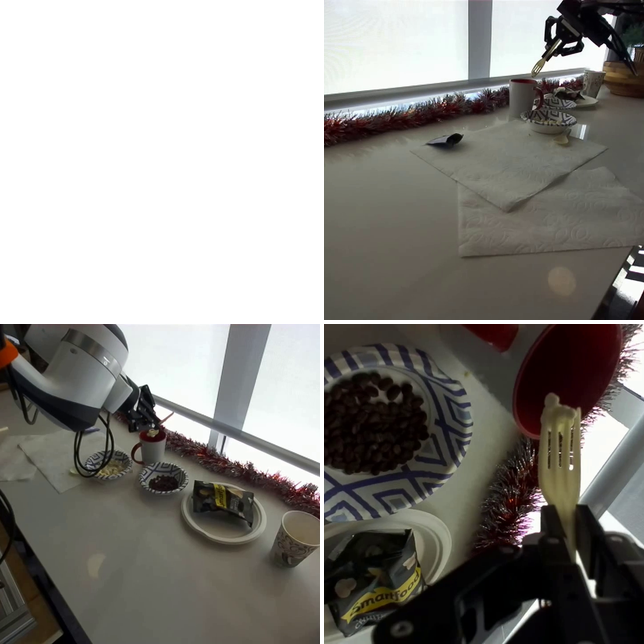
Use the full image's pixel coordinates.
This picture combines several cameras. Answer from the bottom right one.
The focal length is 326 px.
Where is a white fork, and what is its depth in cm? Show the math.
Pixel: (559, 471)
Edge pixels: (538, 477), (580, 478)
Apparent size = sqrt((580 - 538)^2 + (478 - 477)^2) = 42 px
True size ≈ 2.3 cm
Distance from the camera = focal length * true size / apparent size = 326 * 2.3 / 42 = 17.9 cm
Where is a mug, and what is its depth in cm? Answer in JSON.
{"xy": [566, 373], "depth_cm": 23.9}
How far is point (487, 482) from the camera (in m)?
0.410
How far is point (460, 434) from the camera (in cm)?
28.5
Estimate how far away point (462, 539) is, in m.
0.457
